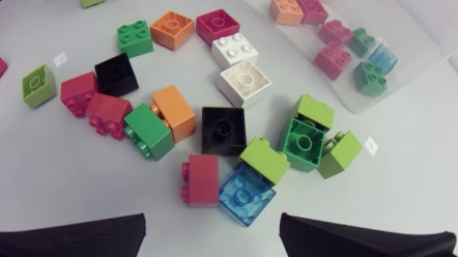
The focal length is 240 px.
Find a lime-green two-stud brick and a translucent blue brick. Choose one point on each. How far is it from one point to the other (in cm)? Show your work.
Lime-green two-stud brick: pixel (343, 146), depth ≈ 16.5 cm
Translucent blue brick: pixel (247, 193), depth ≈ 16.2 cm
Gap in the image plane ≈ 8.5 cm
Depth gap = 16.5 − 16.2 = 0.3 cm
Total distance = √(gap in the image plane² + depth gap²) = √(8.5² + 0.3²) = 8.5 cm
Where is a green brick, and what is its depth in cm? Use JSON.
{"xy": [39, 88], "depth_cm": 16.7}
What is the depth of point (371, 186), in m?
0.191
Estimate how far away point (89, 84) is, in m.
0.162
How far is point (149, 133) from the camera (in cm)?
15.5
